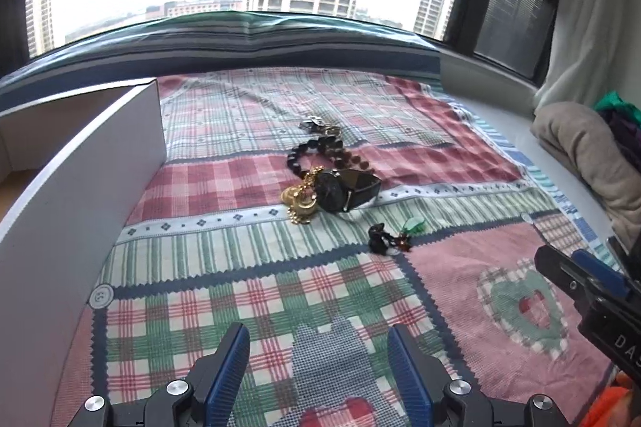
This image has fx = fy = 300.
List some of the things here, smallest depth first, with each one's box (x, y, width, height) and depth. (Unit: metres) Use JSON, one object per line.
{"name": "black wristwatch", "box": [314, 169, 67, 44], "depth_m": 0.261}
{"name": "gold bracelet", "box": [281, 166, 43, 58], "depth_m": 0.268}
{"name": "black bead bracelet", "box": [287, 135, 85, 43], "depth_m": 0.331}

